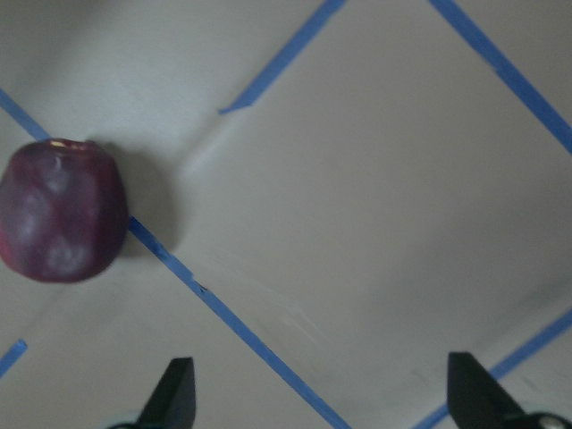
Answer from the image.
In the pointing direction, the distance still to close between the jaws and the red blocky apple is 8 centimeters.
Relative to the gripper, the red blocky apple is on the left.
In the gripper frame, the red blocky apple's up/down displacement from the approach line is 5 centimeters up.
